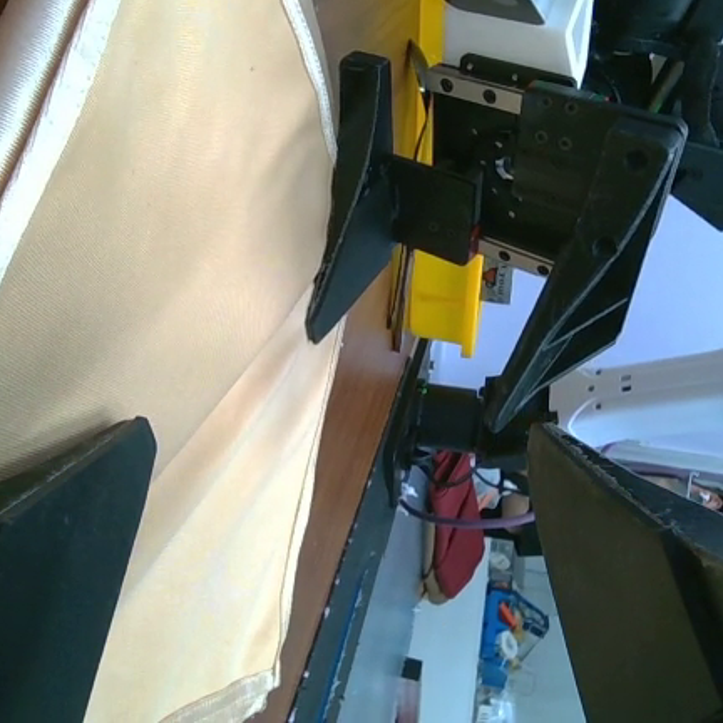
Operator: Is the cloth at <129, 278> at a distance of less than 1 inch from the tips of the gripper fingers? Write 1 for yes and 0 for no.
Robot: 0
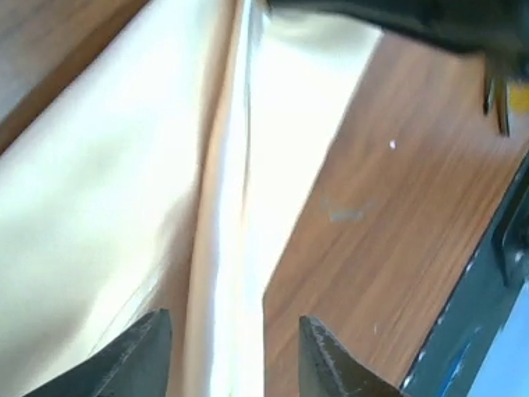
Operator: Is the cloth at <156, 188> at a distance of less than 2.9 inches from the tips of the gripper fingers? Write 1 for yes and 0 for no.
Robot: 1
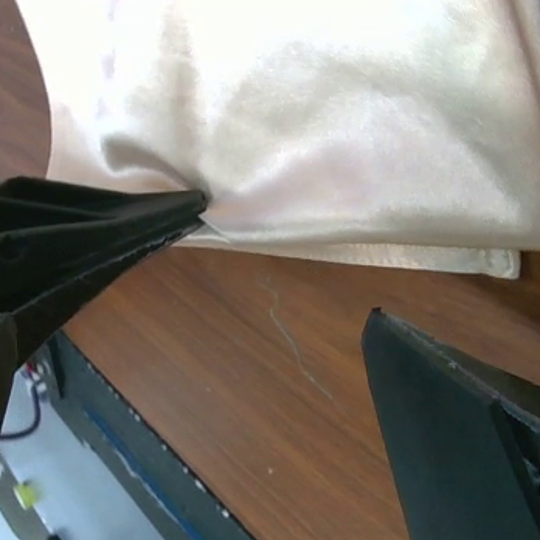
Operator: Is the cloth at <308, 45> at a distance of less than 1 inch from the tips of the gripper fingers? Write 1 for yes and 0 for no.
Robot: 0
